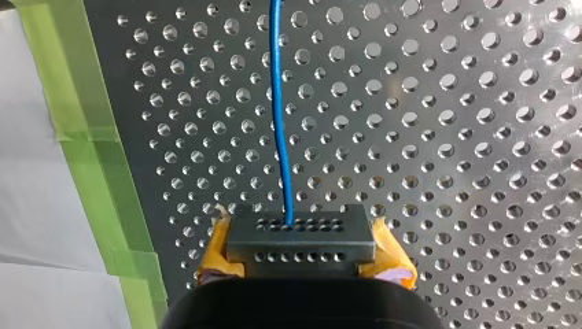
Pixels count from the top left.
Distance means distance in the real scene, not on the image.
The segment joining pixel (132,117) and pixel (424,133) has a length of 19.0 centimeters.
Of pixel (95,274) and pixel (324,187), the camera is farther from pixel (95,274).
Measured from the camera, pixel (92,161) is 30.3 centimeters away.
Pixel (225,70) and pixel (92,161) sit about 12.9 centimeters from each other.
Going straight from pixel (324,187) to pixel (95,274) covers 22.1 centimeters.
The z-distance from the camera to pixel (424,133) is 24.4 centimeters.
